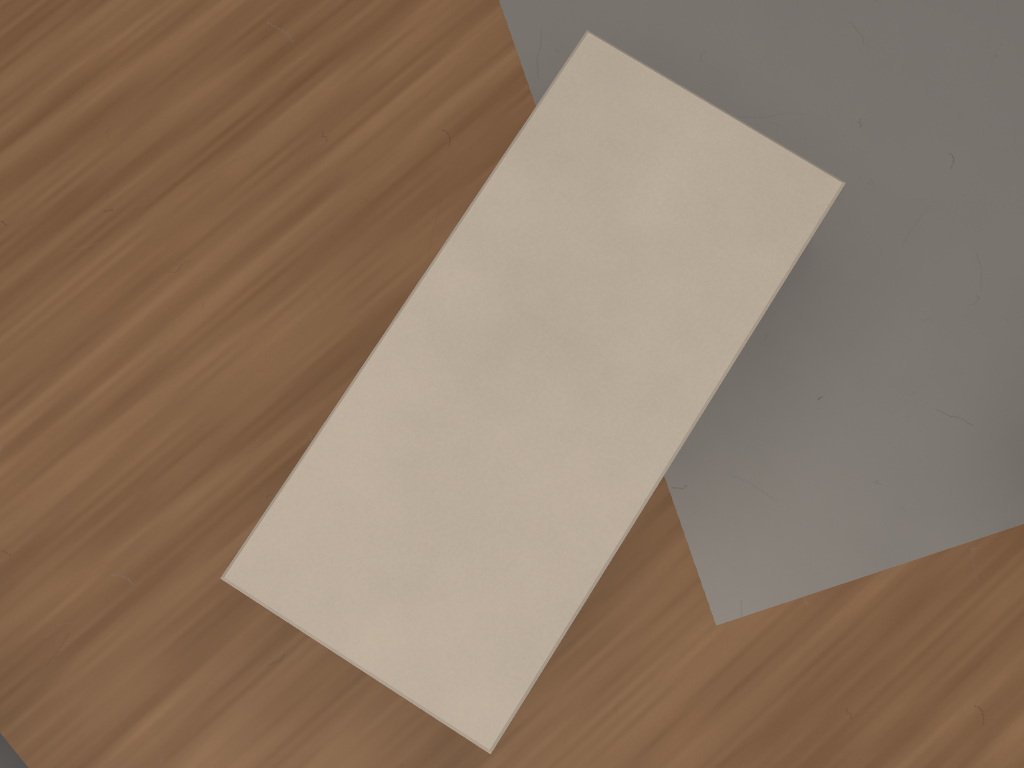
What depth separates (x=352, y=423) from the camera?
43.1 centimetres

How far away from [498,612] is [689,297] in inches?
3.78

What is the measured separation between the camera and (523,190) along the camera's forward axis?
0.444 m

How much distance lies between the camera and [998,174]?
50.2 cm

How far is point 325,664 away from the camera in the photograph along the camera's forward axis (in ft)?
1.546

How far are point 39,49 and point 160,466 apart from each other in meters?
0.135

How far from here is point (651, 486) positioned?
428 mm

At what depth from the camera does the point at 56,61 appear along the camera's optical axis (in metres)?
0.508

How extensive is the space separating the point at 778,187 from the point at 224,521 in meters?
0.182

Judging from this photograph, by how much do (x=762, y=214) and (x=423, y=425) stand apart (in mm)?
106

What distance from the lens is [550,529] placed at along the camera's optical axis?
0.425 meters

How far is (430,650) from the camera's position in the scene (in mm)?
419

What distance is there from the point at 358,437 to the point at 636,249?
88 mm

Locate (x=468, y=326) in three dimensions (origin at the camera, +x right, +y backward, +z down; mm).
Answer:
(-11, -436, -15)

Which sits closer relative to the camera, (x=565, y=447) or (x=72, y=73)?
(x=565, y=447)

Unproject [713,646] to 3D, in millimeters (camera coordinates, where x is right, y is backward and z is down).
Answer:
(57, -473, 74)

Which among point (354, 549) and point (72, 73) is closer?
point (354, 549)

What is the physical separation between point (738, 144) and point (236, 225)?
0.152 meters

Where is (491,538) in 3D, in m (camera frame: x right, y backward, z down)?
(-0.005, -0.425, 0.039)

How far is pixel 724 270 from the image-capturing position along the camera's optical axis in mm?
439
